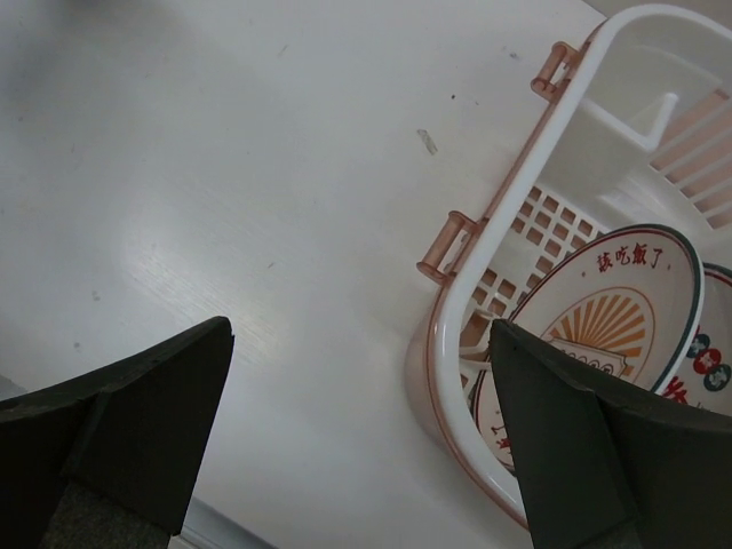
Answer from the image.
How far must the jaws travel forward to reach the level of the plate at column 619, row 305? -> About 10.0 centimeters.
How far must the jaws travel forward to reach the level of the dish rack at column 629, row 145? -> About 25.1 centimeters.
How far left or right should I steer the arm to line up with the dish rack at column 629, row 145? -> Right: 22.3 centimeters.
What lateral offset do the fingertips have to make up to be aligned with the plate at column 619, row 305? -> Right: 17.3 centimeters.
